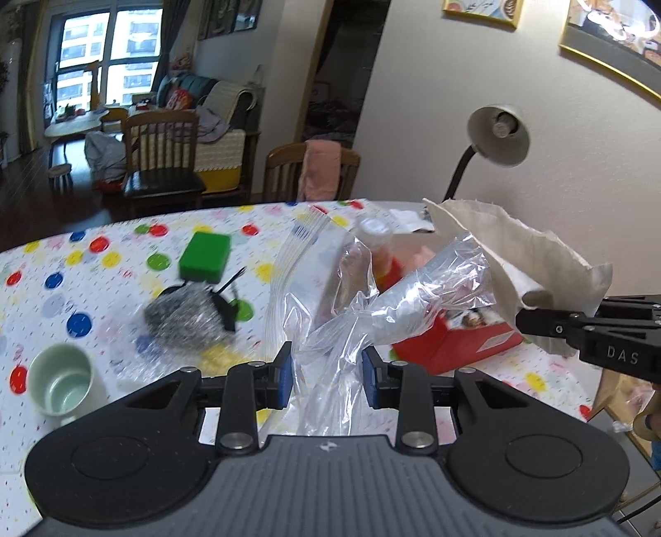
**Question:** What's the distance to the point at [450, 400] from the camera position in inches? Roughly is fine. Tell me briefly.
**Answer:** 3 inches, roughly.

**Question:** The point at [198, 220] is how far from the camera in inches? Roughly is fine. Tell me briefly.
**Answer:** 24 inches, roughly.

**Question:** Work out whether the point at [241, 179] or the point at [120, 366] is the more distant one. Answer in a sentence.
**Answer:** The point at [241, 179] is further.

